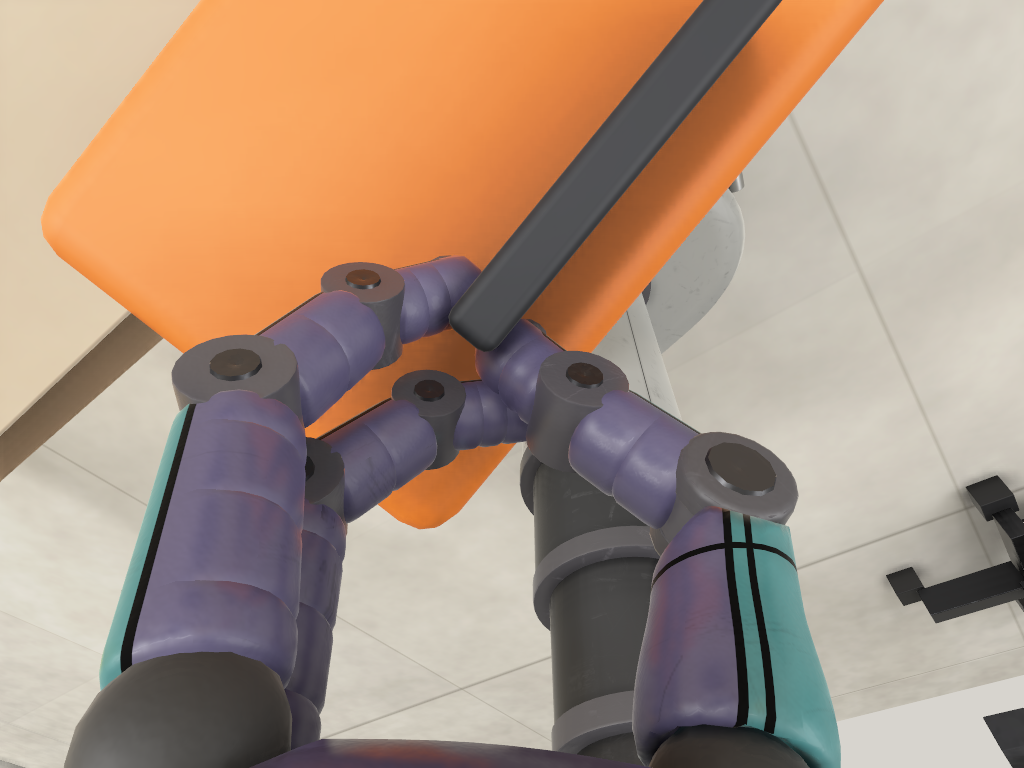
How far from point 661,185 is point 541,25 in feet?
0.107

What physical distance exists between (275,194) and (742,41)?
7.3 cm

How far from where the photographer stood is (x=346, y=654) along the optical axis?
6.282ft

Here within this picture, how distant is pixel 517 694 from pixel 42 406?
2.059 metres

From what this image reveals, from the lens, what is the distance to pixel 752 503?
0.063 m

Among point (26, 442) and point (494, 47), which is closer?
point (494, 47)

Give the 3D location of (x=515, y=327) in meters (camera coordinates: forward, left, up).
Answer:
(0.086, -0.001, 0.008)

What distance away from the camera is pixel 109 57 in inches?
7.53

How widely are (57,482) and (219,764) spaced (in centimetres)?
176.4

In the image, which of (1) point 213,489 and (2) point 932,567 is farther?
(2) point 932,567

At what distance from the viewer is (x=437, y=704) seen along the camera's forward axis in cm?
213.0

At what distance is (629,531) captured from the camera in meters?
0.393

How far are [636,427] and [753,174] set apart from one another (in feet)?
3.305

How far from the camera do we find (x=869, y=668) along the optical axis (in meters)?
1.927

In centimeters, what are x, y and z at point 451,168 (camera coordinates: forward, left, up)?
(9.9, 1.0, 3.6)

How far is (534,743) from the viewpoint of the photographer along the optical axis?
91.75 inches

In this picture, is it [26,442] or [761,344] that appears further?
[761,344]

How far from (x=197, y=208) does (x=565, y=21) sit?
2.67 inches

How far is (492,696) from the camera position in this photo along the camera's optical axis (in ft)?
6.841

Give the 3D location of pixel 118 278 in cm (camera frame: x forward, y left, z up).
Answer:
(9.9, 6.5, 1.8)

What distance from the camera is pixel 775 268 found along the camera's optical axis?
1.047m

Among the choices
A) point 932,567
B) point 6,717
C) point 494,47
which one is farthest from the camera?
point 6,717

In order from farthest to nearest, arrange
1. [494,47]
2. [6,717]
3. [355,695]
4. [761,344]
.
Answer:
[6,717] > [355,695] > [761,344] > [494,47]
